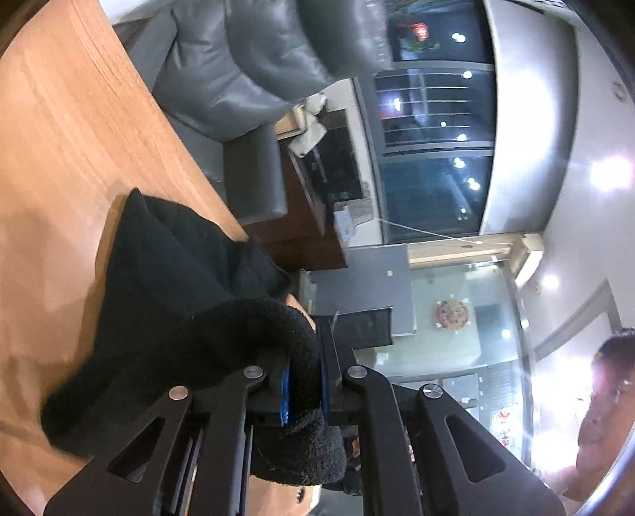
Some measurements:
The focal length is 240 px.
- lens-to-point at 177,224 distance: 0.9 feet
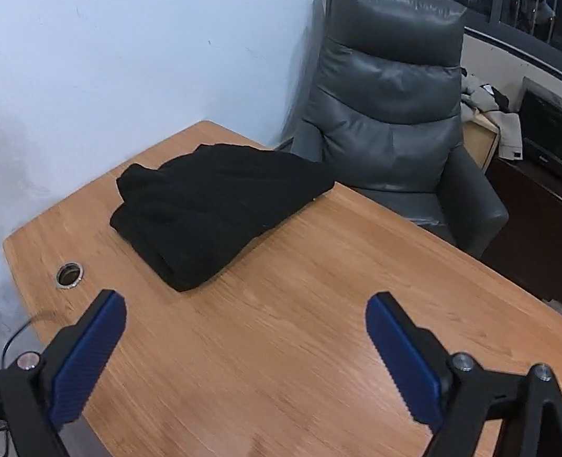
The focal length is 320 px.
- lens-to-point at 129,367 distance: 1.4 feet
